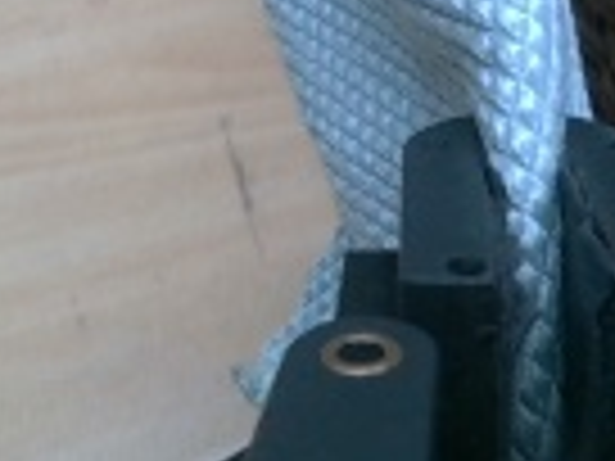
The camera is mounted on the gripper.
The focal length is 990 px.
<question>For my depth test, please say which of the spot at column 314, row 445 and the spot at column 260, row 210 is the farther object.</question>
<answer>The spot at column 260, row 210 lies farther out.</answer>
<question>How much depth separates the spot at column 513, row 24 from the spot at column 359, row 124?</question>
<answer>The spot at column 359, row 124 is 1.3 inches farther back.</answer>
<question>Which object, the spot at column 526, row 106 or the spot at column 33, row 56, has more distance to the camera?</question>
<answer>The farther one is the spot at column 33, row 56.</answer>
<question>Measure the straight-line distance from the spot at column 314, row 445 to the spot at column 260, row 210.</question>
<answer>6.9 inches or so.</answer>
<question>What's the depth of the spot at column 468, row 61 in this frame?</question>
<answer>Roughly 4.0 inches.</answer>
